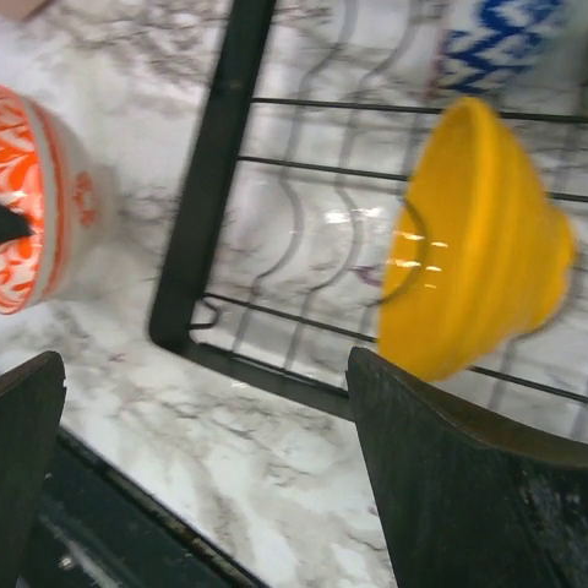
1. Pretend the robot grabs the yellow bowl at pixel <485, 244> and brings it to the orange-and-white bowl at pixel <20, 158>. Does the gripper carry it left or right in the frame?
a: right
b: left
b: left
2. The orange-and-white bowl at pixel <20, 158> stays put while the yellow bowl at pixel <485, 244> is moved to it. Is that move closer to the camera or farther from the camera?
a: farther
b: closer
a: farther
